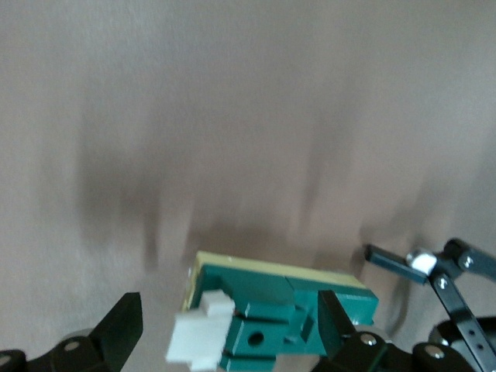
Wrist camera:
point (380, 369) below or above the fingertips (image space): below
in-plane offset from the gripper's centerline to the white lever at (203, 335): left 1.1 cm and down 0.8 cm
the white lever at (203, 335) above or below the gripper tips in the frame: below
